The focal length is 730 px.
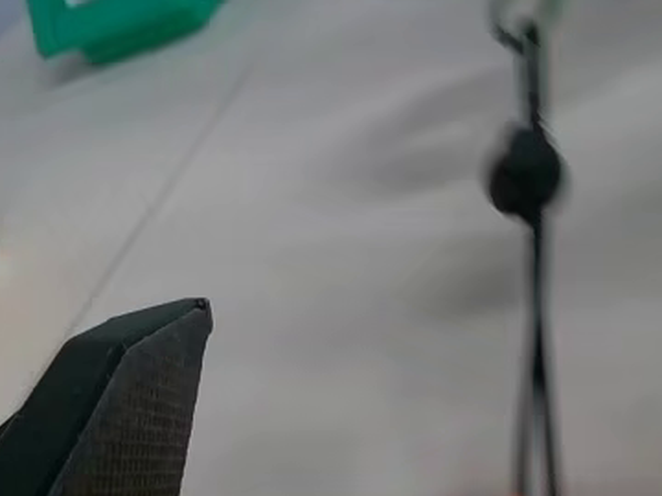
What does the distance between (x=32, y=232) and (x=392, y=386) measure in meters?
0.247

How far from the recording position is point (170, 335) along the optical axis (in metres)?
0.088

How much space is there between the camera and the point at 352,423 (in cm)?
18.5

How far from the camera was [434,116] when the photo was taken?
275mm

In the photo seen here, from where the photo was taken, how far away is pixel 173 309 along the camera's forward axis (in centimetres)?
9.4

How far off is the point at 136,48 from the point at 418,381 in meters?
0.385

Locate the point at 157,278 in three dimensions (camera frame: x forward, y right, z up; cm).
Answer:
(28.5, -6.6, -1.2)

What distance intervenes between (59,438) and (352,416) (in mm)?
129

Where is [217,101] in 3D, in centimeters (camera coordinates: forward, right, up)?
(38.4, -5.8, 7.6)

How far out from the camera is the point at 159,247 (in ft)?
0.993

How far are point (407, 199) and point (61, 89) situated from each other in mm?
358

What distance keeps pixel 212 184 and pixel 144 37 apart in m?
0.213

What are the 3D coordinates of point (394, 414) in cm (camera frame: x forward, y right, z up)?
(18.0, 1.6, -4.2)

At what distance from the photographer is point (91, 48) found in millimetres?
499

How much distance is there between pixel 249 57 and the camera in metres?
0.409

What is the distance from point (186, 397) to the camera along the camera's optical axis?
9.2 centimetres

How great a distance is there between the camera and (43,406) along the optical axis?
69 millimetres

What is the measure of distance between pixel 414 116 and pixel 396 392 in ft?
0.432
